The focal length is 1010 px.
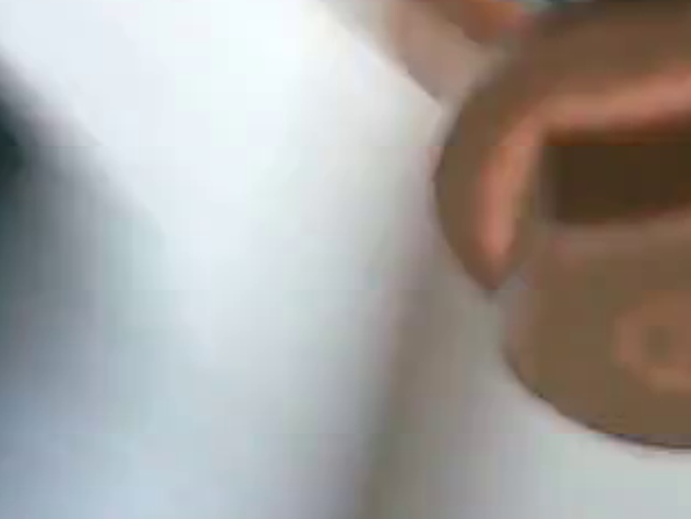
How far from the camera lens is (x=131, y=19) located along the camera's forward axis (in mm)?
165

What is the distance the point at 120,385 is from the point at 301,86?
0.238 feet

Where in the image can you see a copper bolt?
[687, 230]

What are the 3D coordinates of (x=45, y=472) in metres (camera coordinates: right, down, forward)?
(-0.060, 0.043, 0.215)

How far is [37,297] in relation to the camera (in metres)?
0.194

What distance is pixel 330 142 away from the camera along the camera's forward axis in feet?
0.559

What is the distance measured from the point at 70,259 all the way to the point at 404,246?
0.198 ft

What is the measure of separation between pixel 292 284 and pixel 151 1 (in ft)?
0.179

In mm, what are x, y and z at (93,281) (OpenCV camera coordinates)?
(-45, 4, 191)

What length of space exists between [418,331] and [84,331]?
6.3 cm

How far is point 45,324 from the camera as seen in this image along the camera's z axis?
197 millimetres

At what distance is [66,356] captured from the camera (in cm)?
20.0

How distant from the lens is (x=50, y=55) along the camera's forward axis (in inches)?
6.69

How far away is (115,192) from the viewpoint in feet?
0.595

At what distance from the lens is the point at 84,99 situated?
173mm
